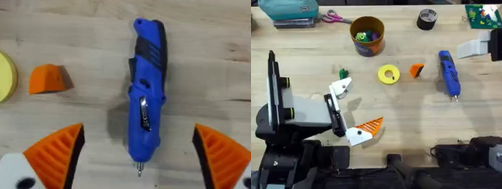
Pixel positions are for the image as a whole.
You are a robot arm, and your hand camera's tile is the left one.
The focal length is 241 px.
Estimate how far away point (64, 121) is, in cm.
38.8
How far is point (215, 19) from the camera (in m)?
0.368
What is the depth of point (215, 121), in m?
0.385
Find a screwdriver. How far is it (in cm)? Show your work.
Position in the image: (145, 96)
Endpoints: (145, 162), (148, 20)
Apparent size = √((148 − 145)² + (162 − 20)²) = 142 px
Actual size ≈ 20.2 cm
Depth = focal length × actual size ÷ apparent size = 241 × 20.2 ÷ 142 = 34.3 cm
